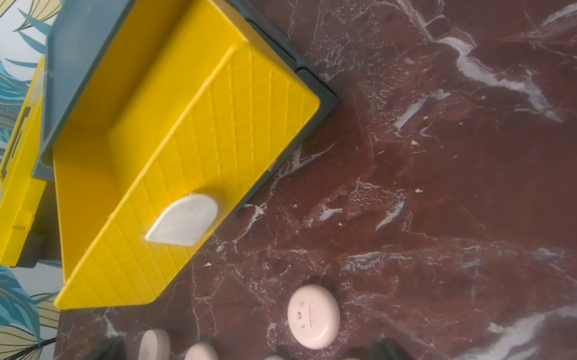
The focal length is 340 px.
The surface at x=567, y=3 lies at roughly 27.3 centimeters from the camera.
The distance between the camera and the surface at x=336, y=128 comes out to 36.7 centimeters.
In camera coordinates, the surface at x=536, y=344 has a depth of 24.1 centimeters.
Going straight from the surface at x=536, y=344 to the surface at x=86, y=75 covers 35.0 centimeters.
The surface at x=248, y=60 sits 15.3 centimeters from the camera.
The surface at x=86, y=75 appears at a camera distance of 24.1 centimeters.
Of the surface at x=205, y=335 and the surface at x=338, y=267, the more remote from the camera is the surface at x=205, y=335.
